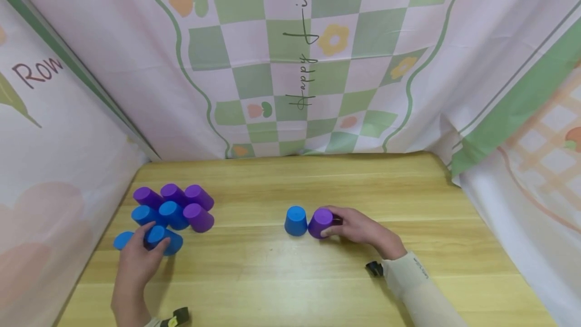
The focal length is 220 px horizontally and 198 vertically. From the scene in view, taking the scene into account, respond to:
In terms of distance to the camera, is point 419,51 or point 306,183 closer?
point 419,51

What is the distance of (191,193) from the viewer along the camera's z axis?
0.57 m

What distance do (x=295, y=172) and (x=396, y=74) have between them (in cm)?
39.2

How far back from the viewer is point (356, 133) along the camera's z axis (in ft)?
2.12

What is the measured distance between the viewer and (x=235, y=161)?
74.9 cm

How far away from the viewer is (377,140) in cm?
63.1

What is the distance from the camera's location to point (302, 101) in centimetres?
54.0

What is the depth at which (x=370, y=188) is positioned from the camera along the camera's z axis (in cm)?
63.7

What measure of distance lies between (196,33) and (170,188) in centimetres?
40.8

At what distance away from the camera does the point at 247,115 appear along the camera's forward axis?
0.58m

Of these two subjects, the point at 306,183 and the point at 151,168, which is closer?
the point at 306,183

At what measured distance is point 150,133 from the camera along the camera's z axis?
25.23 inches

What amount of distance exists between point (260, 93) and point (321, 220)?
36.5cm

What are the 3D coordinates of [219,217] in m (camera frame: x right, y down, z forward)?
(-0.168, 0.167, 0.604)

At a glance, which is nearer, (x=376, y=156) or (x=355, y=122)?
(x=355, y=122)

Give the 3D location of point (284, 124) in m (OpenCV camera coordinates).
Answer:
(0.014, -0.123, 0.614)

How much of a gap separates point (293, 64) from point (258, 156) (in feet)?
1.23

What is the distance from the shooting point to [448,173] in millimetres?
668

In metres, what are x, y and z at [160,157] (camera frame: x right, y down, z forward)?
(-0.409, -0.023, 0.744)

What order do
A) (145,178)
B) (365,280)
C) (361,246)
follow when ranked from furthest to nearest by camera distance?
(145,178) > (361,246) > (365,280)

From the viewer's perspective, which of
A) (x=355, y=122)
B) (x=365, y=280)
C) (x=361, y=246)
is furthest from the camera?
(x=355, y=122)

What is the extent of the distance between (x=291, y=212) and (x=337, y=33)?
41.9cm

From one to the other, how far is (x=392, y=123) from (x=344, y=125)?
0.414 ft
